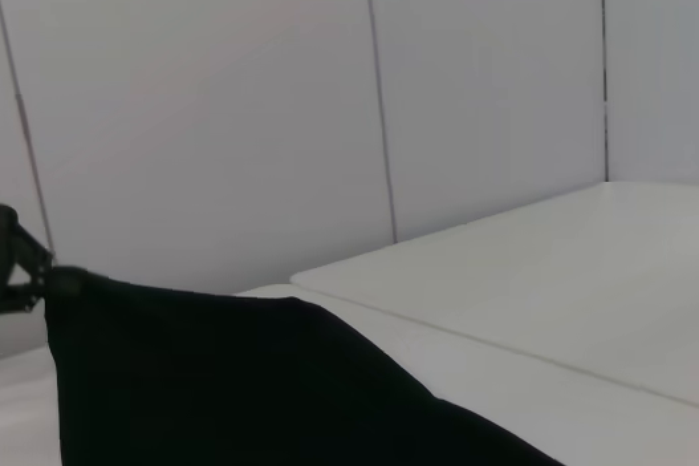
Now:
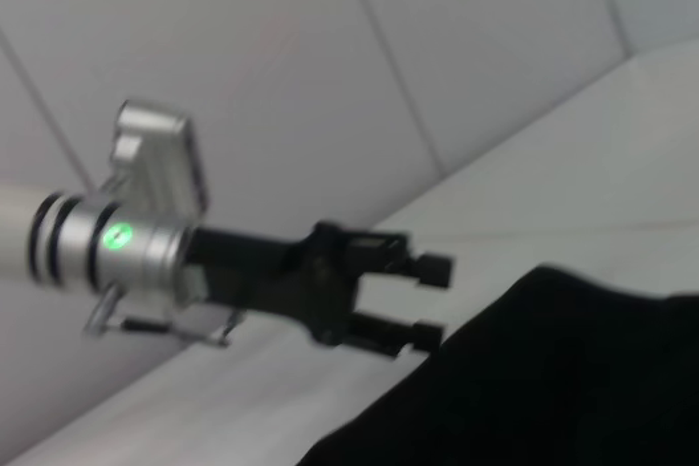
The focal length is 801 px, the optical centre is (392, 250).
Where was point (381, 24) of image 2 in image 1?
[379, 74]
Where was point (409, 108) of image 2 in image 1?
[381, 163]
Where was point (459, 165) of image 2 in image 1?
[412, 234]
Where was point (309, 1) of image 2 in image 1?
[316, 28]
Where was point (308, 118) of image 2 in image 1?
[277, 142]
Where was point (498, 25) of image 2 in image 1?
[491, 112]
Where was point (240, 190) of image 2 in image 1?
[184, 191]
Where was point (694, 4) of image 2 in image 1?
[680, 154]
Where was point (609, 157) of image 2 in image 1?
[559, 280]
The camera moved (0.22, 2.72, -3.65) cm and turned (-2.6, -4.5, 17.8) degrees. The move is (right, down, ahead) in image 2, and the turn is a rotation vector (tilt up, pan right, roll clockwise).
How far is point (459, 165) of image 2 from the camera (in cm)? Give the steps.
Same point in image 1: (412, 234)
Lens distortion: small
Without the rotation = (412, 234) rotated by (2.6, 4.5, -17.8) degrees = (463, 183)
Parallax in y = 183 − 165 = 18 px
Pixels from centre = 183 − 250 = -67 px
Depth = (focal length × move down − pixels from centre × move ahead) / parallax = (801 × 2.72 − (-67) × (-3.65)) / 18 = (2178.72 − 244.55) / 18 = 1934.17 / 18 = 107.5 cm
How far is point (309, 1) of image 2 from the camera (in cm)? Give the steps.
Same point in image 1: (316, 28)
Lens distortion: small
Without the rotation = (316, 28) rotated by (2.6, 4.5, -17.8) degrees = (307, 15)
Parallax in y = 15 − 1 = 14 px
Pixels from centre = 15 − 250 = -235 px
Depth = (focal length × move down − pixels from centre × move ahead) / parallax = (801 × 2.72 − (-235) × (-3.65)) / 14 = (2178.72 − 857.75) / 14 = 1320.97 / 14 = 94.4 cm
